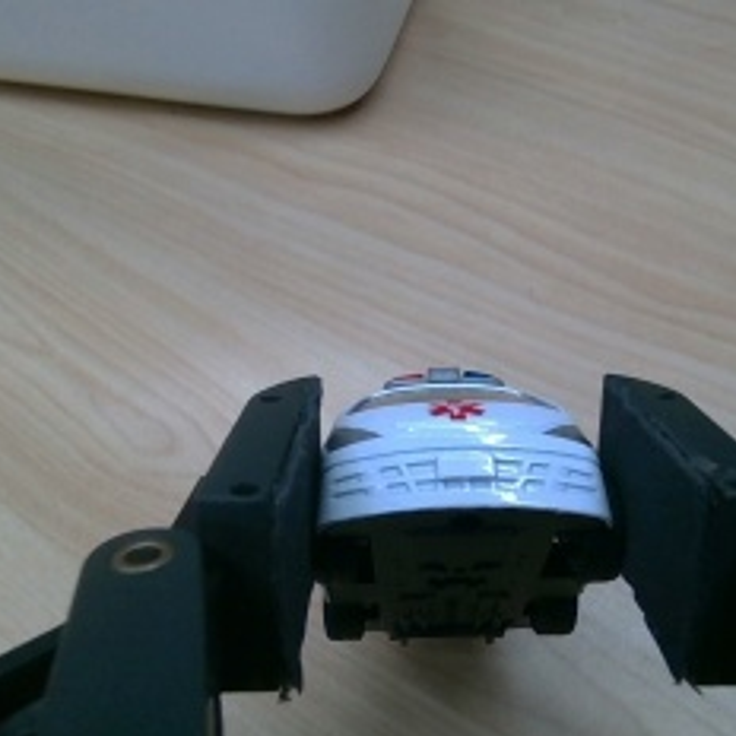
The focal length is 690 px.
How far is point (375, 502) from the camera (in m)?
0.085
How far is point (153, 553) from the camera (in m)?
0.068
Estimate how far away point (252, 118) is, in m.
0.274
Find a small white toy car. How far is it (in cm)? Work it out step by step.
Position in the image: (464, 515)
Endpoints: (322, 507), (604, 497)
Size in pixels = sqrt((604 - 322)^2 + (507 - 497)^2) = 282 px
Physical size: about 3.6 cm
Depth = focal length * physical size / size in pixels = 690 * 3.6 / 282 = 8.8 cm
